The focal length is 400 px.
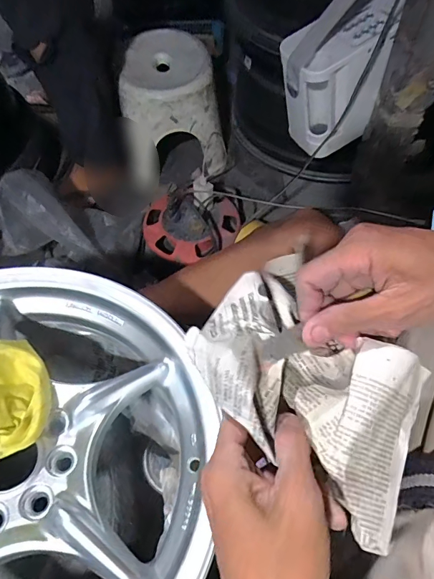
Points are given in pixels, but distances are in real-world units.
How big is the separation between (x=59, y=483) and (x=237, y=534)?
230 millimetres

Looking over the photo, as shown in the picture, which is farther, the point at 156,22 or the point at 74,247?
the point at 156,22

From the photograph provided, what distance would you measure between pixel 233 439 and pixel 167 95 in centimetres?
75.2

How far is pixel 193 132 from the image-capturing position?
885 mm

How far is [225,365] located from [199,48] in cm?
83.0

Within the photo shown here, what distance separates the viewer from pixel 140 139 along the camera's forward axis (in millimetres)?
867

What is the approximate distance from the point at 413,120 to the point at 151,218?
1.678 ft

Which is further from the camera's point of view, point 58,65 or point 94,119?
point 94,119

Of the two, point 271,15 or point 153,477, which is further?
point 271,15

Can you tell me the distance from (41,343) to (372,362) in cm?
44.9

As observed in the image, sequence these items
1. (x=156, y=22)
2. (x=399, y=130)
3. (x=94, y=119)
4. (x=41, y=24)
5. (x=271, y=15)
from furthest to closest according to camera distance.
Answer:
(x=156, y=22)
(x=94, y=119)
(x=271, y=15)
(x=41, y=24)
(x=399, y=130)

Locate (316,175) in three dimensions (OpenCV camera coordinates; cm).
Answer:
(24.0, -27.5, 96.8)

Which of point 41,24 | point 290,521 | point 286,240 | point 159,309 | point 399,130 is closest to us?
point 290,521

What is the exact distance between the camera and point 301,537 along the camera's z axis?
0.667 feet

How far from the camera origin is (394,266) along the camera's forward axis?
256 mm

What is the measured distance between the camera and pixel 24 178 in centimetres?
72.0

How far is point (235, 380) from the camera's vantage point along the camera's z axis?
249 millimetres

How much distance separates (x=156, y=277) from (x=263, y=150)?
0.462 meters

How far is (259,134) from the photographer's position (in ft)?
3.202

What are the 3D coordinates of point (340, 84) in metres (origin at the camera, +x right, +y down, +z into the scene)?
(0.169, -0.280, 0.546)

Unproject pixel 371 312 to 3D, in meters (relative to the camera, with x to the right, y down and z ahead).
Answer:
(0.101, 0.015, 0.261)

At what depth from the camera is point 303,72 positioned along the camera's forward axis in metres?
0.526

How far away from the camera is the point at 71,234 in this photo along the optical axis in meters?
0.738
